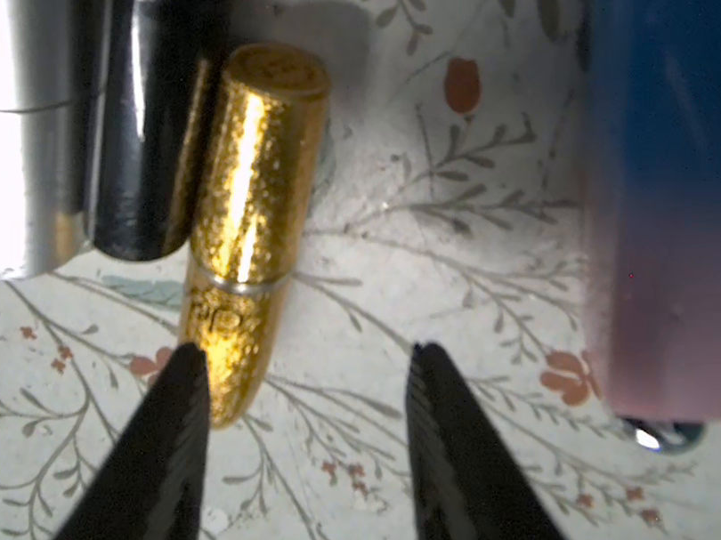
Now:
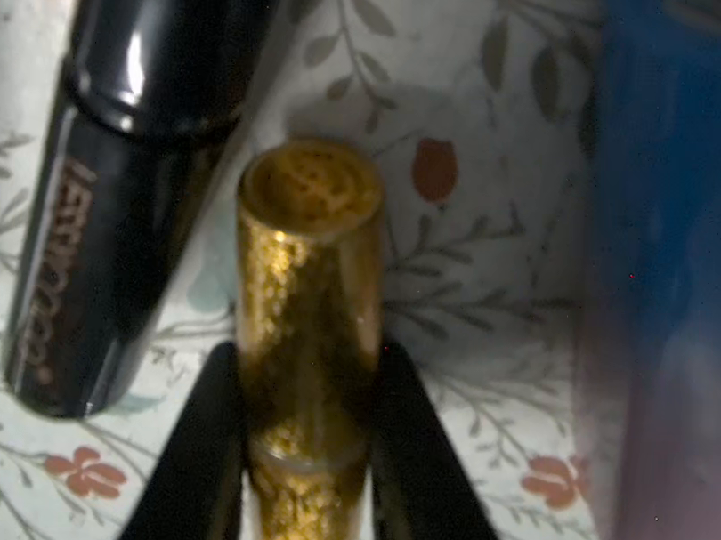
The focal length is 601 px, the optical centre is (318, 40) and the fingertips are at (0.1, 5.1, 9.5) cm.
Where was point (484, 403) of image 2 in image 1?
[506, 299]
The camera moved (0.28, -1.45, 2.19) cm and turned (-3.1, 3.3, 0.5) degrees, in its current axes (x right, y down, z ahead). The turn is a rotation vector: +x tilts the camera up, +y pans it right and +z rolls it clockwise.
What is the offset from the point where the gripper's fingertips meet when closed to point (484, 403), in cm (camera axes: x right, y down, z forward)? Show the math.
Same point in image 1: (506, 299)
Lens distortion: small
Corrected for the turn = (506, 299) rotated by (3.1, -3.3, -0.5) degrees = (467, 256)
Parallax in y = 256 - 403 = -147 px
Pixels from centre = 256 - 40 = 216 px
Depth = (focal length * move down - pixels from centre * move ahead) / parallax = (601 * (-1.45) - 216 * 2.19) / (-147) = (-871.45 - 473.04) / (-147) = -1344.49 / (-147) = 9.1 cm
Right of the camera ~ 2.5 cm
Down from the camera ~ 5.2 cm
From the fingertips = (right, down, depth) - fingertips = (2.5, 5.2, 9.1) - (0.1, 5.1, 9.5) = (2.4, 0.1, -0.4) cm
Would the fingertips close on that exact spot? maybe
